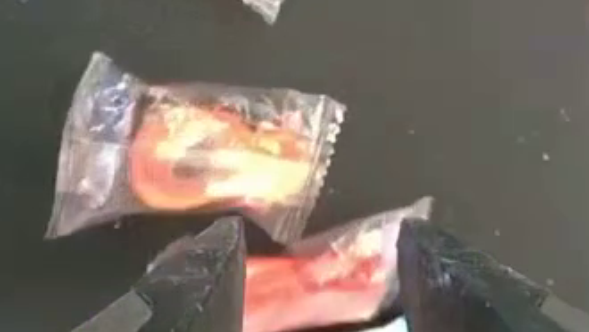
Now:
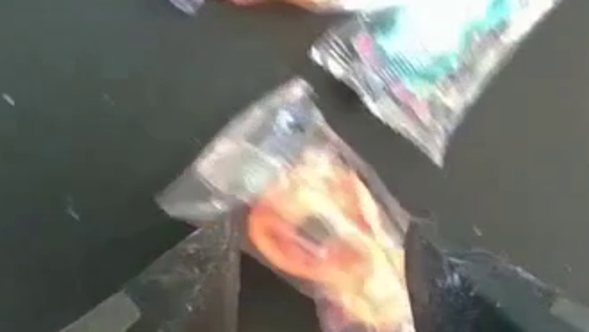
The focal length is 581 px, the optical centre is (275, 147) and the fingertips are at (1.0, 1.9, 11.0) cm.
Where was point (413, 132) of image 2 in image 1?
out of view
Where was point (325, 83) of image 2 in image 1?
out of view
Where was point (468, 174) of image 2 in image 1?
[304, 29]
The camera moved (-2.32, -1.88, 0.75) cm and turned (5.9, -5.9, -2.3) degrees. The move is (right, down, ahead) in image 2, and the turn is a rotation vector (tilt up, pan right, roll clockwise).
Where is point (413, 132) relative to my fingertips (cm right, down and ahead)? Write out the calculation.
In image 1: out of view, so can't triangulate
Estimated depth ≈ 13.7 cm
Right of the camera = (x - centre x) × depth / focal length = (413 - 275) × 13.7 / 581 = 3.3 cm
Down from the camera = (y - centre y) × depth / focal length = (132 - 147) × 13.7 / 581 = -0.4 cm
Offset = (right, down, depth) - fingertips = (3.3, -0.4, 13.7) - (1.0, 1.9, 11.0) = (2.3, -2.3, 2.7) cm
Between the fingers? no
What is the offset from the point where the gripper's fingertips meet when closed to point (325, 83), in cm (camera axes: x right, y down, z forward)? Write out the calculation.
In image 1: out of view, so can't triangulate
Estimated depth ≈ 13.2 cm
Right of the camera = (x - centre x) × depth / focal length = (325 - 275) × 13.2 / 581 = 1.1 cm
Down from the camera = (y - centre y) × depth / focal length = (83 - 147) × 13.2 / 581 = -1.5 cm
Offset = (right, down, depth) - fingertips = (1.1, -1.5, 13.2) - (1.0, 1.9, 11.0) = (0.1, -3.4, 2.2) cm
Between the fingers? no
